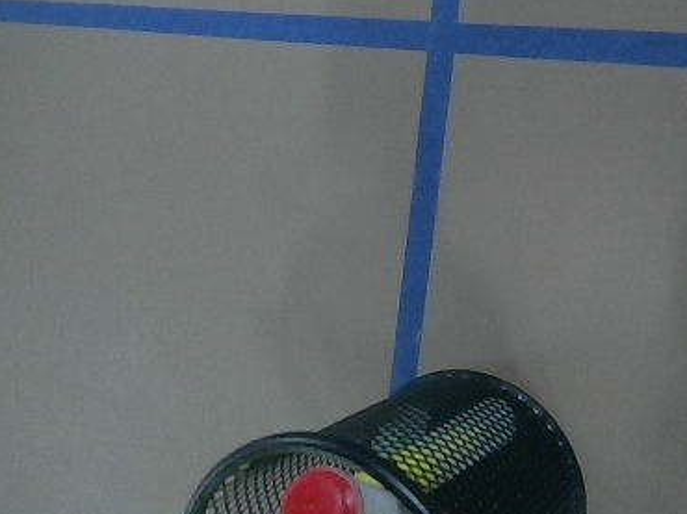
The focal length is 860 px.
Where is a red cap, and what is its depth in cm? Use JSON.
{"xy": [322, 501], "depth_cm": 17.1}
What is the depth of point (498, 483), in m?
0.240
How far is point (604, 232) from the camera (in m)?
0.268
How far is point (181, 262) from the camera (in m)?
0.348
